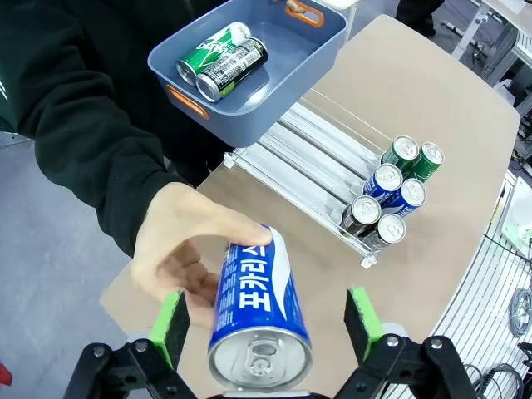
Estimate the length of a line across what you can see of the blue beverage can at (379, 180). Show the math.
True size: about 4.8 cm
Opposite edges: (372, 174), (393, 192)
Size in the image = sqrt((393 - 372)^2 + (192 - 174)^2) = 28 px
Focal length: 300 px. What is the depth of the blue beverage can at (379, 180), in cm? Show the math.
Depth = focal length * true size / size in the image = 300 * 4.8 / 28 = 51.4 cm
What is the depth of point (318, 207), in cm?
61.8
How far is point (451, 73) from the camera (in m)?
0.76
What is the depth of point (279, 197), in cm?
62.9
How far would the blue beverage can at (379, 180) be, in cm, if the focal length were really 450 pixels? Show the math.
Depth = focal length * true size / size in the image = 450 * 4.8 / 28 = 77.1 cm
